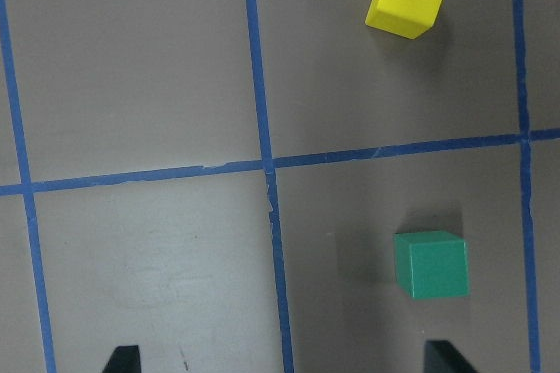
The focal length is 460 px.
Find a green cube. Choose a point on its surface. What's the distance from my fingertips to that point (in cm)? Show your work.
Where the fingertips would meet: pixel (278, 353), depth ≈ 16.0 cm
Green cube: pixel (432, 269), depth ≈ 40.2 cm
Forward = object depth - fingertip depth = 40.2 - 16.0 = 24.2 cm
Right of the fingertips ≈ 15.2 cm
Down from the fingertips ≈ 1.4 cm
Total distance = sqrt(forward^2 + right^2 + down^2) = sqrt(24.2^2 + 15.2^2 + 1.4^2) = 28.6 cm
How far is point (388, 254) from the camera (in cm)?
45.3
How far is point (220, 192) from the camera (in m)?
0.455
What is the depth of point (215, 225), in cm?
45.8
